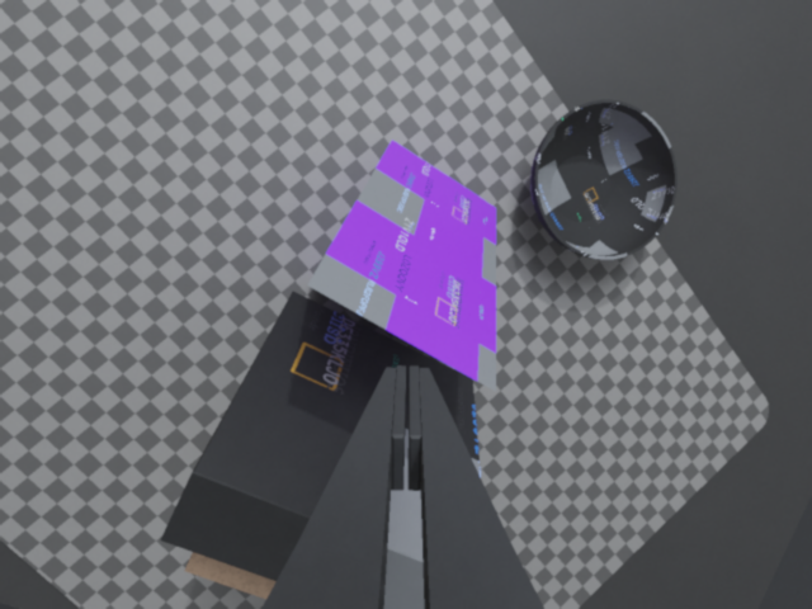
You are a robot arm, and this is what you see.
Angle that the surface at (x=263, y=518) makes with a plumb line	60°
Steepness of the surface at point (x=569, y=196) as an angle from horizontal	0°
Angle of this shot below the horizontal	79°
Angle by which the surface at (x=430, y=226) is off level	53°
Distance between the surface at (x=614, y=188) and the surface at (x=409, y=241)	15 centimetres
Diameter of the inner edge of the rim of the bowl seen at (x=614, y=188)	8 centimetres
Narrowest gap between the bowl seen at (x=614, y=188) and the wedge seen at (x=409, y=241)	2 centimetres
